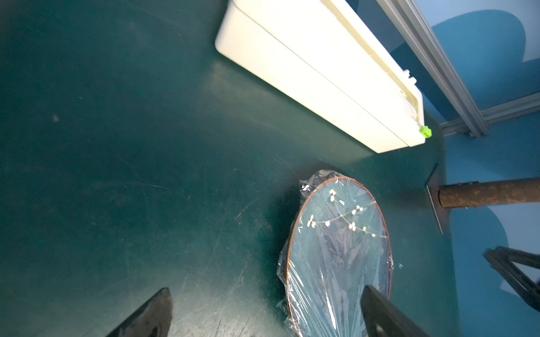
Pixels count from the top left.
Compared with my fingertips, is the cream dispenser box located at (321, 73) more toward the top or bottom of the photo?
top

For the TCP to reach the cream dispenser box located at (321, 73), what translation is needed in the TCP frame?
right 5.9 cm / up 8.9 cm / forward 16.8 cm

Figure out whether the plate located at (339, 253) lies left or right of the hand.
right

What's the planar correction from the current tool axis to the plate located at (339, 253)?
right 9.5 cm / down 11.1 cm

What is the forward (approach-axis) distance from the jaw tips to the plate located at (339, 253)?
11.7 cm

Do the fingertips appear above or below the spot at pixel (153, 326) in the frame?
above

